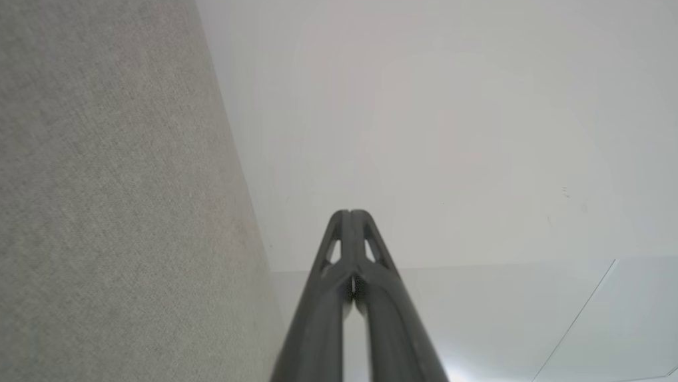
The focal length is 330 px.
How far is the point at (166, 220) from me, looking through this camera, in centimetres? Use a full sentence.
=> The estimated depth of the point at (166, 220) from the camera is 24.3 cm.
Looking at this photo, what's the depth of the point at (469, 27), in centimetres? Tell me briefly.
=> The scene depth at the point at (469, 27) is 41.5 cm.
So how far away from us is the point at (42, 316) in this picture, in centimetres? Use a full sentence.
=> Looking through the camera, the point at (42, 316) is about 15.0 cm away.
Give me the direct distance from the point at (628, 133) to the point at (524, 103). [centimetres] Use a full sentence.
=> A straight line from the point at (628, 133) to the point at (524, 103) would be 18.5 cm long.
